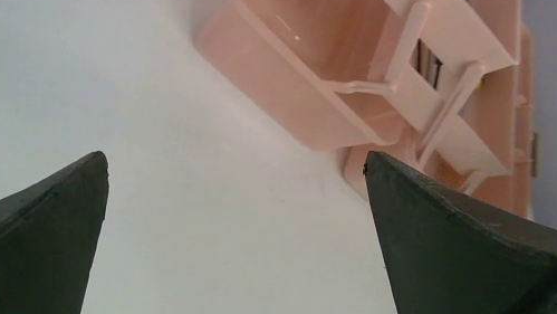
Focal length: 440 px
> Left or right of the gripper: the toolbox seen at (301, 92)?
right
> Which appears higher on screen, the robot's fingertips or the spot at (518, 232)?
the robot's fingertips
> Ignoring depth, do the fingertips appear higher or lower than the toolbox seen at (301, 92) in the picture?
lower
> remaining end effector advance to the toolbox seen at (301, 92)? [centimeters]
19.5 centimeters
